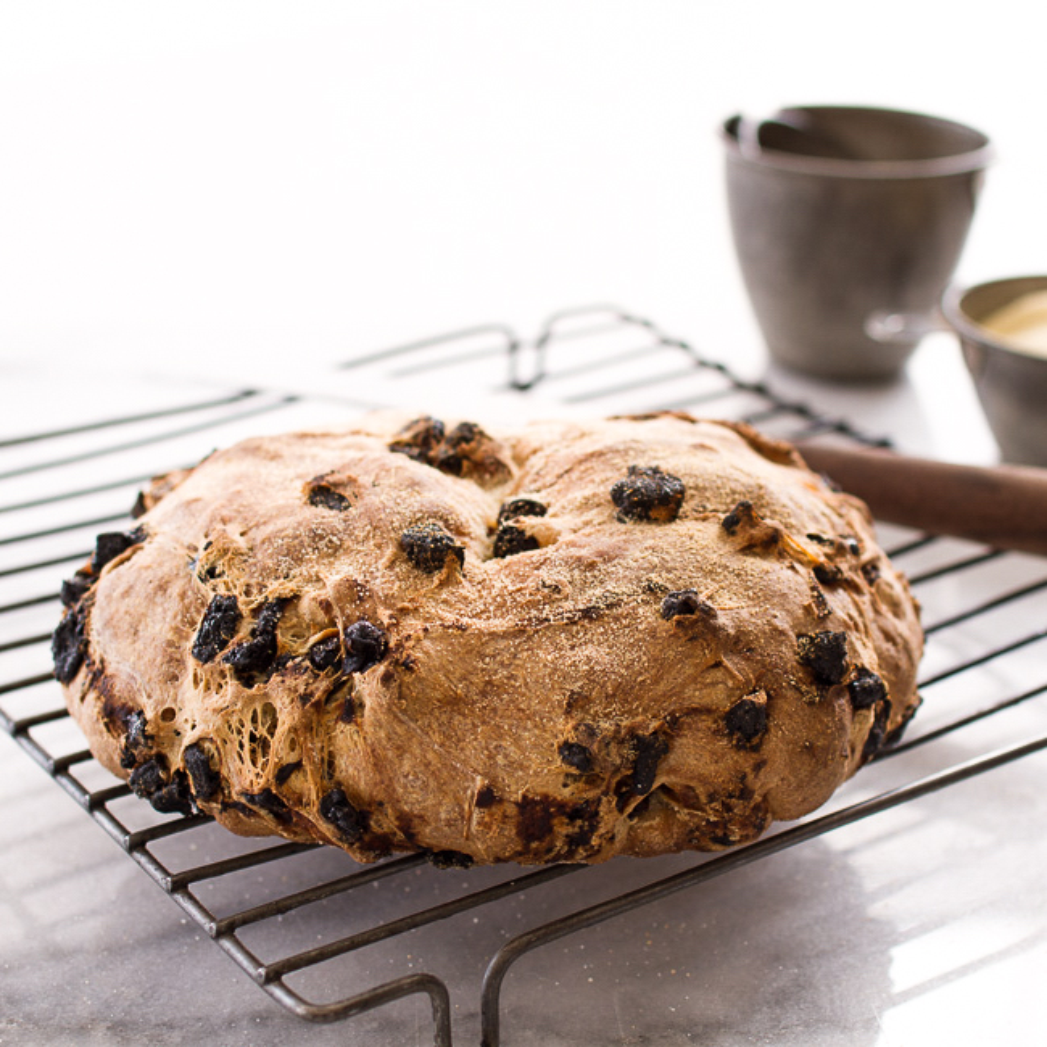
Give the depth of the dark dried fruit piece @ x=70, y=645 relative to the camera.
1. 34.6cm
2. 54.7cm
2. 54.7cm
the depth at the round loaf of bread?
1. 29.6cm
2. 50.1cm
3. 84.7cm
2. 50.1cm
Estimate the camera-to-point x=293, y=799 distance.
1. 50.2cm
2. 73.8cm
1. 50.2cm
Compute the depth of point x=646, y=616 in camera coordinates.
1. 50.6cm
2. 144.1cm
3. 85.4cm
1. 50.6cm
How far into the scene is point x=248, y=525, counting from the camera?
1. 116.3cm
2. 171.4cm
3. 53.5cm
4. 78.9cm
3. 53.5cm
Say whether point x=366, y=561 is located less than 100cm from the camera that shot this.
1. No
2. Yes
2. Yes
